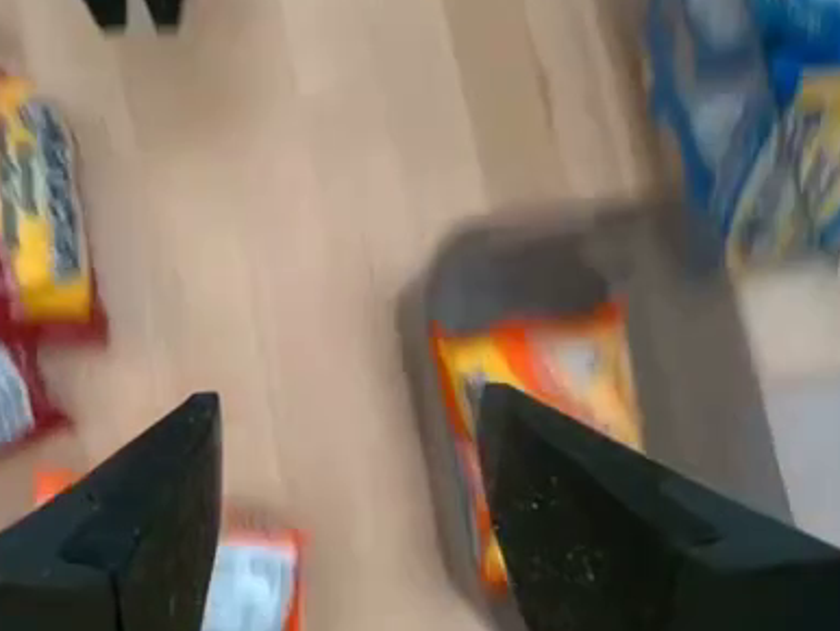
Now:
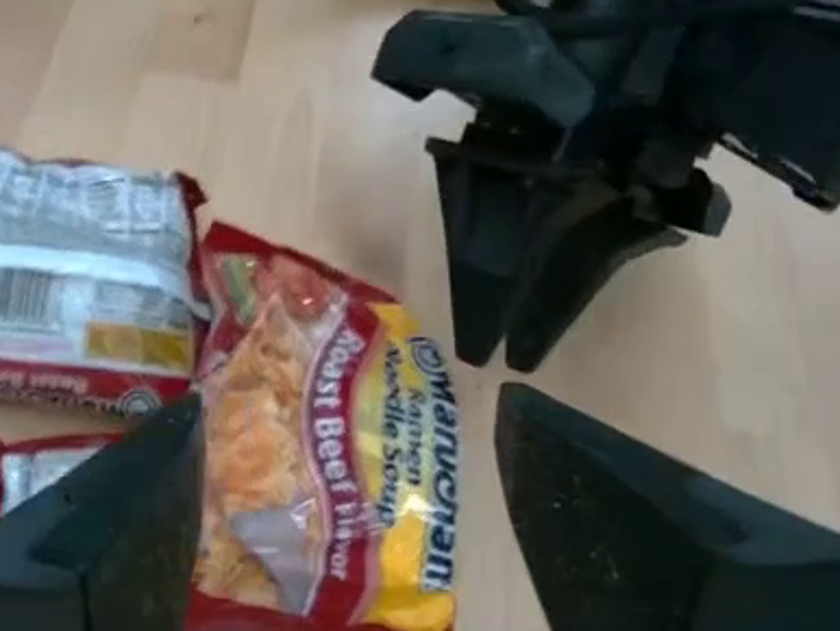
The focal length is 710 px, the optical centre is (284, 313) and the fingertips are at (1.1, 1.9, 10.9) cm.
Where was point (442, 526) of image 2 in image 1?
[63, 236]
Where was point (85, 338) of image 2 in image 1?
out of view
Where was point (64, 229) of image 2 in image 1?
out of view
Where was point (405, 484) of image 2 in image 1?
[25, 217]
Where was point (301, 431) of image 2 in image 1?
out of view
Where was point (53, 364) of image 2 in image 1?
out of view
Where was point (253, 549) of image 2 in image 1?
out of view
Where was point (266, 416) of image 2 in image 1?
out of view
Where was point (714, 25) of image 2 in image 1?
out of view
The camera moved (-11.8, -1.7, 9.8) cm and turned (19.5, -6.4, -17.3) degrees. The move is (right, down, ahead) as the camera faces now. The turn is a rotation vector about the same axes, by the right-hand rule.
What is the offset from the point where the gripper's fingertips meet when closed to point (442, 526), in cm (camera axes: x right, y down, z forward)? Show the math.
Same point in image 1: (63, 236)
Lens distortion: small
With the camera's turn undone = (63, 236) rotated by (-19.5, 6.4, 17.3) degrees = (142, 426)
Disparity in x = 142 - 442 = -300 px
Pixels from centre = 142 - 284 = -142 px
Depth = (focal length × move right - pixels from centre × move ahead) / disparity = (710 × (-11.8) - (-142) × 9.8) / (-300) = (-8378 - (-1391.6)) / (-300) = -6986.4 / (-300) = 23.3 cm
Right of the camera = (x - centre x) × depth / focal length = (442 - 284) × 23.3 / 710 = 5.2 cm
Down from the camera = (y - centre y) × depth / focal length = (526 - 313) × 23.3 / 710 = 7.0 cm
Offset = (right, down, depth) - fingertips = (5.2, 7.0, 23.3) - (1.1, 1.9, 10.9) = (4.1, 5.1, 12.4) cm
Would closing now pinch that exact spot? no
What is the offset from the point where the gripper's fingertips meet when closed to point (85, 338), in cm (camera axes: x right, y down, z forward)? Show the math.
Same point in image 1: out of view, so can't triangulate
Depth by eye ≈ 25.3 cm
Right of the camera = (x - centre x) × depth / focal length = (85 - 284) × 25.3 / 710 = -7.1 cm
Down from the camera = (y - centre y) × depth / focal length = (338 - 313) × 25.3 / 710 = 0.9 cm
Offset = (right, down, depth) - fingertips = (-7.1, 0.9, 25.3) - (1.1, 1.9, 10.9) = (-8.2, -1.0, 14.4) cm
Would closing now pinch that exact spot? no
